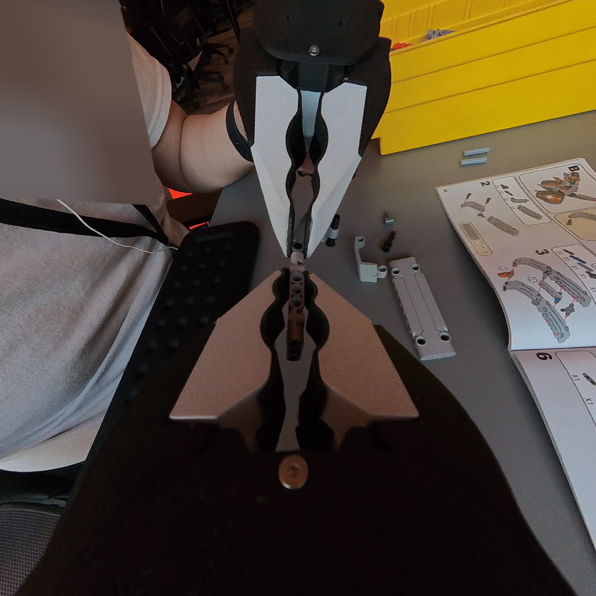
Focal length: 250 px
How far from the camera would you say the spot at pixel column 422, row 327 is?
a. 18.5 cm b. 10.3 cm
a. 18.5 cm
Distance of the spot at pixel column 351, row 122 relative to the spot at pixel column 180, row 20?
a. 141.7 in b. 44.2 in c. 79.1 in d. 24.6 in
a. 141.7 in
